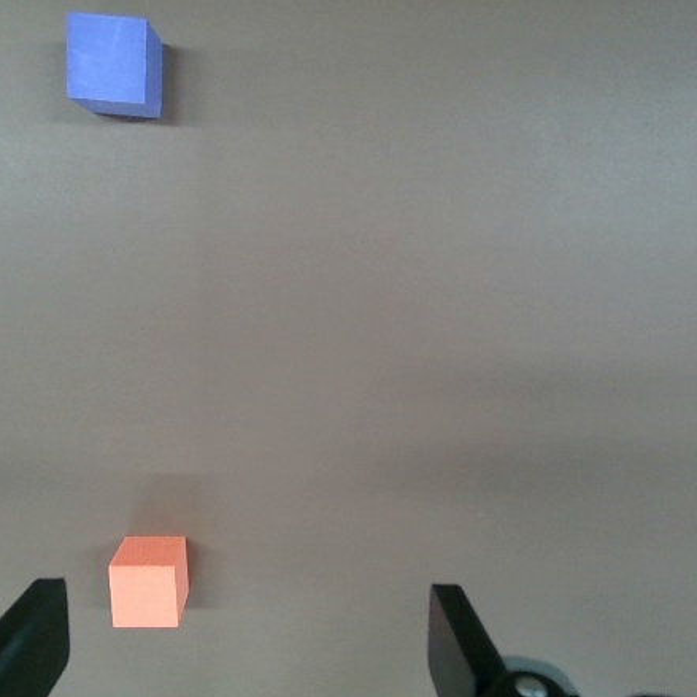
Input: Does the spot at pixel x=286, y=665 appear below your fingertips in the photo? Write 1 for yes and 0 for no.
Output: 1
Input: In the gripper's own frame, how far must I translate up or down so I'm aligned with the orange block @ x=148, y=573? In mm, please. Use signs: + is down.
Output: 169
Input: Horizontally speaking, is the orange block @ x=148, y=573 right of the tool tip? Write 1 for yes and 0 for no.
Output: 0
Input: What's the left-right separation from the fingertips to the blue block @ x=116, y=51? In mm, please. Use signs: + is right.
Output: -120
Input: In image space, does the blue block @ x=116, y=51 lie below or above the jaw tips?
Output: above
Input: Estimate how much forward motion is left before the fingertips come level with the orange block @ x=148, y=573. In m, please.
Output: 0.376
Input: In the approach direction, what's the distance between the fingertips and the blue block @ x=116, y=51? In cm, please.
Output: 32.8
